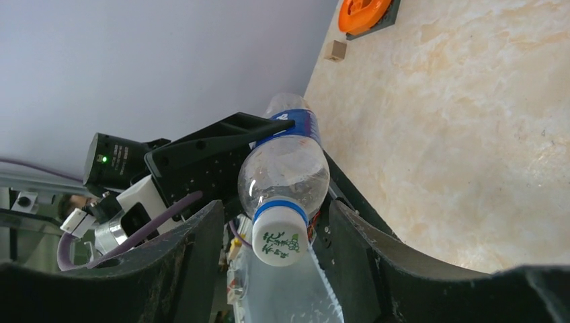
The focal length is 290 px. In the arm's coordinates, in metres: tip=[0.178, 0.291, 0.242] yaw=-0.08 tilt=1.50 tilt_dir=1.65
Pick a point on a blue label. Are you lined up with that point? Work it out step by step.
Blue label: at (305, 128)
Where the gripper would land, going straight down: (536, 250)
Gap right in the image ≈ -0.047 m
Gap up in the image ≈ 0.095 m
Image right, in the arm's axes = (cos(yaw), sin(yaw)) = (cos(-0.08), sin(-0.08)) = (0.997, -0.080)
Image up, in the arm's axes = (-sin(yaw), cos(yaw)) = (0.080, 0.997)
Move = gap right × image right + gap up × image up = -0.047 × (0.997, -0.080) + 0.095 × (0.080, 0.997) = (-0.039, 0.098) m
Target = tip + move = (0.178, 0.291) + (-0.039, 0.098) = (0.139, 0.389) m
Distance to move = √((-0.039)² + 0.098²) = 0.105 m
Lined up (within 0.02 m)? 0.105 ≥ 0.02, so no
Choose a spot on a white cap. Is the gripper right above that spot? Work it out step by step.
White cap: at (279, 243)
Where the gripper would land, going straight down: (536, 250)
Gap right in the image ≈ -0.012 m
Gap up in the image ≈ -0.017 m (as if seen from straight overhead; perspective puts the point's pixel above the landing spot)
Image right, in the arm's axes = (cos(yaw), sin(yaw)) = (cos(-0.08), sin(-0.08)) = (0.997, -0.080)
Image up, in the arm's axes = (-sin(yaw), cos(yaw)) = (0.080, 0.997)
Move = gap right × image right + gap up × image up = -0.012 × (0.997, -0.080) + (-0.017) × (0.080, 0.997) = (-0.013, -0.016) m
Target = tip + move = (0.178, 0.291) + (-0.013, -0.016) = (0.165, 0.275) m
Distance to move = √((-0.013)² + (-0.016)²) = 0.021 m
Lined up (within 0.02 m)? 0.021 ≥ 0.02, so no
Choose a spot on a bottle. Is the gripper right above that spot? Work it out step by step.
Bottle: at (283, 180)
Where the gripper would land, going straight down: (536, 250)
Gap right in the image ≈ -0.023 m
Gap up in the image ≈ 0.027 m
Image right, in the arm's axes = (cos(yaw), sin(yaw)) = (cos(-0.08), sin(-0.08)) = (0.997, -0.080)
Image up, in the arm's axes = (-sin(yaw), cos(yaw)) = (0.080, 0.997)
Move = gap right × image right + gap up × image up = -0.023 × (0.997, -0.080) + 0.027 × (0.080, 0.997) = (-0.021, 0.029) m
Target = tip + move = (0.178, 0.291) + (-0.021, 0.029) = (0.157, 0.320) m
Distance to move = √((-0.021)² + 0.029²) = 0.036 m
Lined up (within 0.02 m)? 0.036 ≥ 0.02, so no
